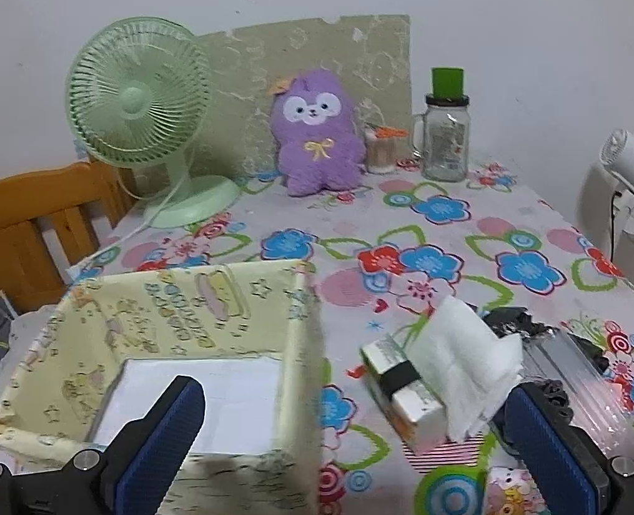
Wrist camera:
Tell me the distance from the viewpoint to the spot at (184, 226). around 0.574 metres
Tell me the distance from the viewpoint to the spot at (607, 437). around 0.188 metres
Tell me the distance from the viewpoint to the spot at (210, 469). around 0.138 metres
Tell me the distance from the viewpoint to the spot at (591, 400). around 0.203 metres
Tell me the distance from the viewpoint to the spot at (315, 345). around 0.254 metres
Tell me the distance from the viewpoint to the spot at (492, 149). around 0.716 metres
